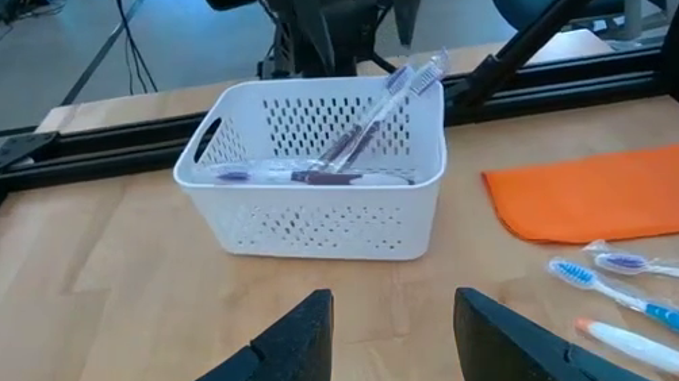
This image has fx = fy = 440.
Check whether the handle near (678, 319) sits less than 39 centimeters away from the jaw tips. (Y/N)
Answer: Y
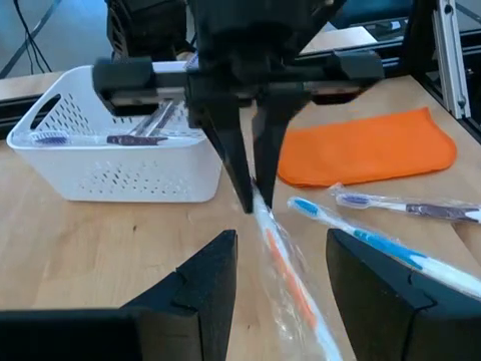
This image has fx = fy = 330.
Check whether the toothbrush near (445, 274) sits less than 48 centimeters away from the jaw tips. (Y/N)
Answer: Y
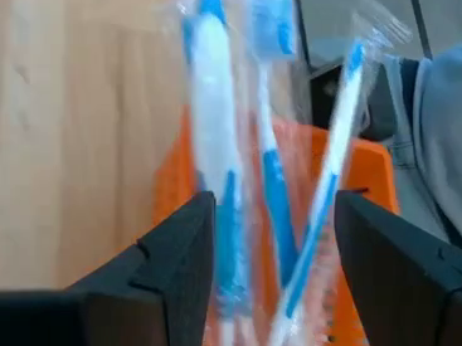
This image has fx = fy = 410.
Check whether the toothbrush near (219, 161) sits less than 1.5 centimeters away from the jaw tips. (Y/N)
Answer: N
